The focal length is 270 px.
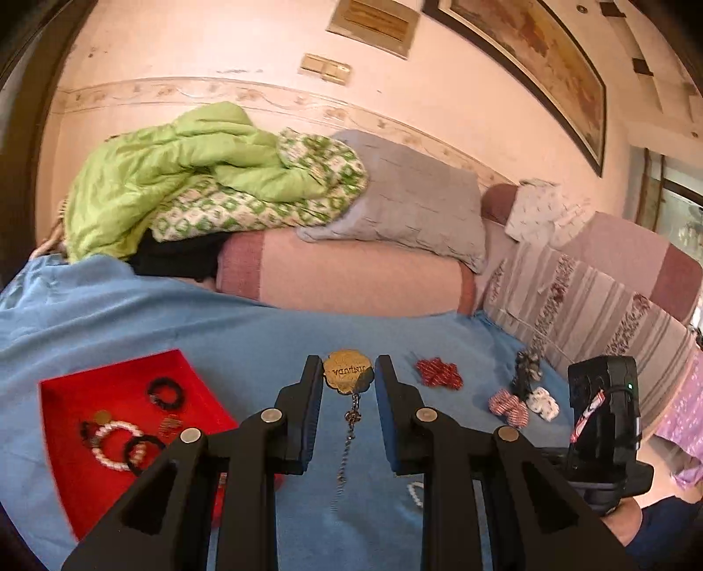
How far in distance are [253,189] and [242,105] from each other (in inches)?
14.72

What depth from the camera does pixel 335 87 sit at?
0.72 metres

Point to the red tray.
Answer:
(70,465)

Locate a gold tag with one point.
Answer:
[348,376]

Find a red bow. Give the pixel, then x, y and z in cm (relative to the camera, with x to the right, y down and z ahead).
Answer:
[439,373], at (17.2, 15.3, 47.7)

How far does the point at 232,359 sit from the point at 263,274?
263 millimetres

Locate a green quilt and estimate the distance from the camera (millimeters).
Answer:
[175, 185], 522 millimeters

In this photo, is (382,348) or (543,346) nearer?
(382,348)

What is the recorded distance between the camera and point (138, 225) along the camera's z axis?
1.610 ft

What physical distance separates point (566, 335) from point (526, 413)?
0.36m

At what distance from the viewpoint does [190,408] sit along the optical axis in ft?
0.93

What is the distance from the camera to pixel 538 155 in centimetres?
107.6

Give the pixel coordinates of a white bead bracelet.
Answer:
[413, 493]

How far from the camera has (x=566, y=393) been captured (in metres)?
0.48

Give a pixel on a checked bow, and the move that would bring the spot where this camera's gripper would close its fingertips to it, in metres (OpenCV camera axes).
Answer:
(507, 406), offset (0.298, 0.178, 0.282)

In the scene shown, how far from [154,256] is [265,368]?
40.9 cm

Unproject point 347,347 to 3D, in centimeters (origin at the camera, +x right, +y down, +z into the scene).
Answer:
(-0.4, 11.0, 54.4)

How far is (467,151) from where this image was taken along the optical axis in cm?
95.9

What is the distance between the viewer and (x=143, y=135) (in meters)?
0.48

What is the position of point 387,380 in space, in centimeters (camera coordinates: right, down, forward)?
(1.5, 3.3, 10.0)

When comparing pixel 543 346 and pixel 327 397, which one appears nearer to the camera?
pixel 327 397

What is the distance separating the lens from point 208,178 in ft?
1.90

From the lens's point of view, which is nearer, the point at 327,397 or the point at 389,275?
the point at 327,397
